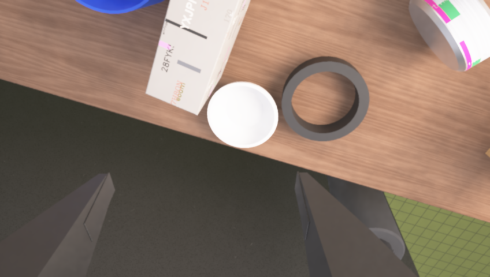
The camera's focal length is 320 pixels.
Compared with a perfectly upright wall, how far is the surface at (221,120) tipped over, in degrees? 44 degrees
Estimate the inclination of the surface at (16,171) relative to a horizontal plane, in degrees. 90 degrees
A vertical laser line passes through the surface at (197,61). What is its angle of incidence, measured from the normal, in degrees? 0 degrees
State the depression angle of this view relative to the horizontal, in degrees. 61 degrees
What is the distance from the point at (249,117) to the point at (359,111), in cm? 13.3 cm
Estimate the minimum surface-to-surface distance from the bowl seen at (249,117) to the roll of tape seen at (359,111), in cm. 0.6 cm
